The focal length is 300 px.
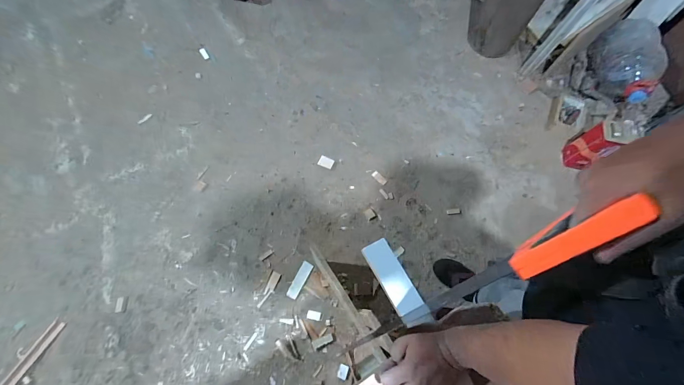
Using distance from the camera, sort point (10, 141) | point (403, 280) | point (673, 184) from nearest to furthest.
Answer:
1. point (673, 184)
2. point (403, 280)
3. point (10, 141)

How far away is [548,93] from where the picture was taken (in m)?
1.618

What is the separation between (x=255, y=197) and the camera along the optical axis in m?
1.353

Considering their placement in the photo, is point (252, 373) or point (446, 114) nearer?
point (252, 373)

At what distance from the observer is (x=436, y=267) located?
1.280m

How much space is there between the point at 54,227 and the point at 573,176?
2327 millimetres

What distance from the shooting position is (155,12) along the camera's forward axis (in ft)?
5.673

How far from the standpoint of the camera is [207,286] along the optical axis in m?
1.218

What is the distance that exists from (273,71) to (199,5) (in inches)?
24.09

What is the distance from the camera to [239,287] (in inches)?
48.10

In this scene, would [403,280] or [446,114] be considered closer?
[403,280]

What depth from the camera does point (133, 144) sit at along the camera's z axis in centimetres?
145.3

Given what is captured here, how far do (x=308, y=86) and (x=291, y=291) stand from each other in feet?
3.353

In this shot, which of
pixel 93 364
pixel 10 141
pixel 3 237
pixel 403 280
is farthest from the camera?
pixel 10 141

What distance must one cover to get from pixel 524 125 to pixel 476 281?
864mm

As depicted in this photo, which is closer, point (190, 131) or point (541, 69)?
point (190, 131)

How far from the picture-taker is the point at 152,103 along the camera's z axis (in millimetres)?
1520

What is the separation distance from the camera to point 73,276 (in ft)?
4.036

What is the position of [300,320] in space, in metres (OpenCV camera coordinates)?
(-0.163, 0.501, 1.190)

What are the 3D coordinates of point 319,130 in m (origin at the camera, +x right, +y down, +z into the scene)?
(-0.109, -0.302, 1.491)

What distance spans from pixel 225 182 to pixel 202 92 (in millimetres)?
540

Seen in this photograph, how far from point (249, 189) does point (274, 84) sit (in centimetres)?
60.3

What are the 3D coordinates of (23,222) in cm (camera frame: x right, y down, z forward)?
(-138.1, 12.9, 131.9)
